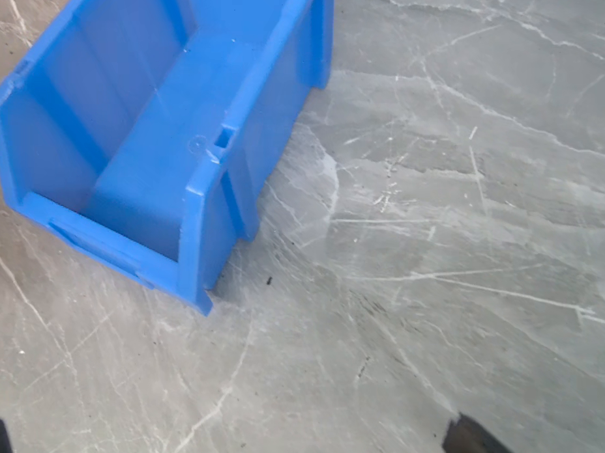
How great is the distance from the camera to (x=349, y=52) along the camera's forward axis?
379 mm

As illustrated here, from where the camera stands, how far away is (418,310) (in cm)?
29.4

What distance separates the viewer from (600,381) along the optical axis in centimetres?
27.8

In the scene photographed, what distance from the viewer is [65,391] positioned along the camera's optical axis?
0.275 meters

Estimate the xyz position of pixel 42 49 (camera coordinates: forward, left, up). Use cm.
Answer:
(24.4, 16.3, 10.4)

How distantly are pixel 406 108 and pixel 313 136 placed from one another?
0.245ft

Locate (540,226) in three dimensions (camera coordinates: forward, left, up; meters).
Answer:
(0.314, -0.149, 0.002)

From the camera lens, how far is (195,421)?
0.269 meters

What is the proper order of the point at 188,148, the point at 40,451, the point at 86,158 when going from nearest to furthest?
1. the point at 40,451
2. the point at 86,158
3. the point at 188,148

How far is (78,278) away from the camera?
304 millimetres

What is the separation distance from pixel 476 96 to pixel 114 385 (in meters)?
0.327

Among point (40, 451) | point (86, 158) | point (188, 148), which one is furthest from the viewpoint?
point (188, 148)

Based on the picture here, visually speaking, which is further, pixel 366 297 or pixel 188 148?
pixel 188 148

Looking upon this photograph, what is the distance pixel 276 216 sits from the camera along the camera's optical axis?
32.1 cm

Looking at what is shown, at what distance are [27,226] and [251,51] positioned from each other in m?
0.235

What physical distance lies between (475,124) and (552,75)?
0.072 metres

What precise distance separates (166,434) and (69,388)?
2.88 inches

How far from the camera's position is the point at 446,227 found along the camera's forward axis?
1.034ft

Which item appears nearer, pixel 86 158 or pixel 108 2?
pixel 108 2

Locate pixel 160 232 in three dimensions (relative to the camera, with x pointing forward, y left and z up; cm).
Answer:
(31.6, 10.8, -0.3)

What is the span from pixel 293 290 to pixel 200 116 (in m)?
0.158

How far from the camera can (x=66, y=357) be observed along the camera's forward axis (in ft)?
0.929

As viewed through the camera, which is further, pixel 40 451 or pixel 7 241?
pixel 7 241
